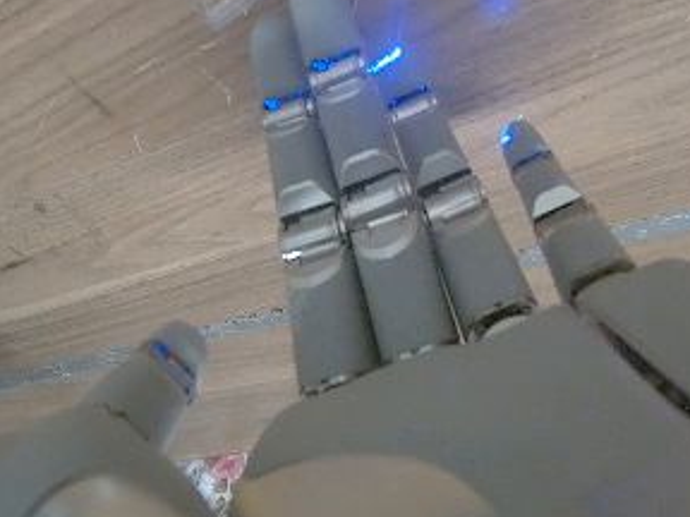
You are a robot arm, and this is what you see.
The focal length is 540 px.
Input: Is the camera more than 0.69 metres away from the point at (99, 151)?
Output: nope
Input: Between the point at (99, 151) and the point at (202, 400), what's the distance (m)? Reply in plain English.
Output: The distance is about 0.329 metres.
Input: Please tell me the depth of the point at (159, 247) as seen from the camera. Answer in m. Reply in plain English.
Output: It's about 0.345 metres away.
